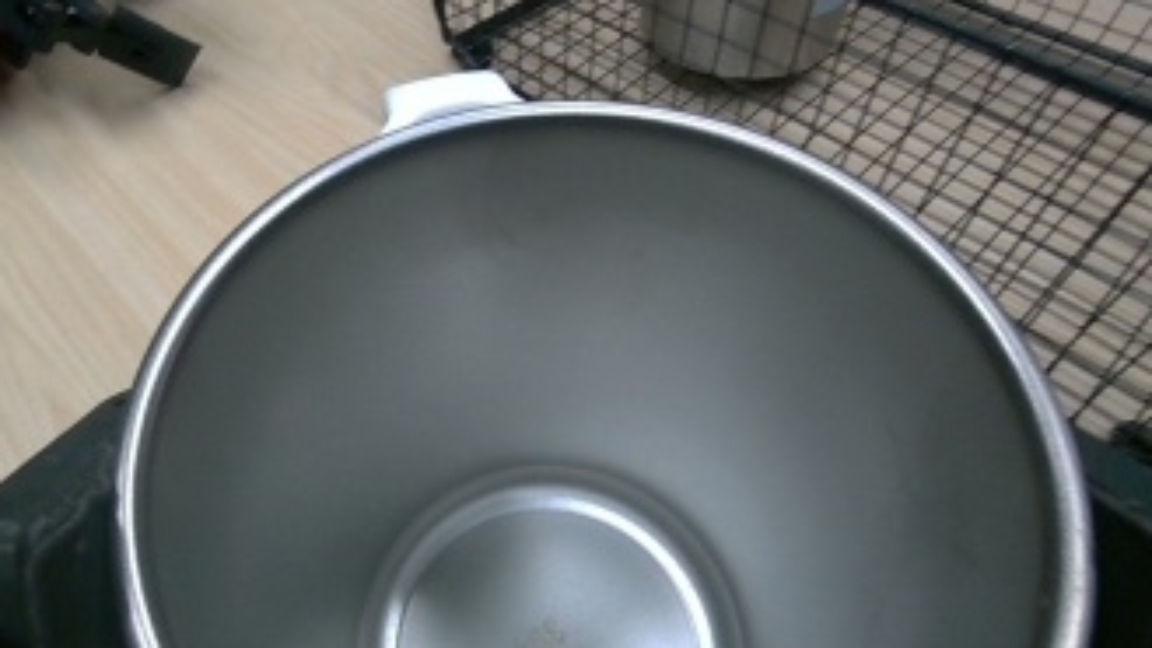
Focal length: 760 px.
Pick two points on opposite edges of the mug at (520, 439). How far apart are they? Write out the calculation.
True size ≈ 8.4 cm
Edge pixels: (124, 439), (1073, 439)
Size in pixels = 1073 - 124 = 949 px
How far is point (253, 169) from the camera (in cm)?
32.8
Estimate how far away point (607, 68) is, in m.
0.354
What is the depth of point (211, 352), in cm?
7.8
